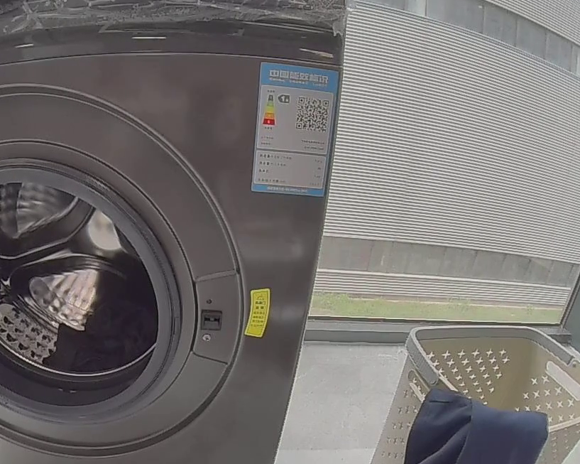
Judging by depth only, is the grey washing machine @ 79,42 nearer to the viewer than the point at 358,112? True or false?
true
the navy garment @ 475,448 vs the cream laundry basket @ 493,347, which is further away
the cream laundry basket
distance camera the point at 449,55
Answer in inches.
46.1 inches
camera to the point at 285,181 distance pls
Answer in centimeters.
33.6 centimeters
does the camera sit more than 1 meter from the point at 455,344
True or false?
false
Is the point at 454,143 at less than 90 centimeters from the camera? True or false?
false
